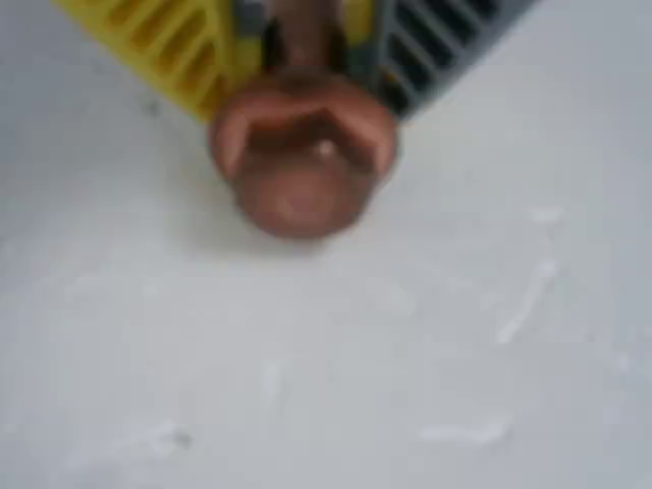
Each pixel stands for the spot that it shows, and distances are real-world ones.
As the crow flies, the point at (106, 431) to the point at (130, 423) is 1 cm.
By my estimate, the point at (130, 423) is 14 cm from the camera.
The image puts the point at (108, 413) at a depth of 14 cm.
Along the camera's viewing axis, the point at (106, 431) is 14 cm out.
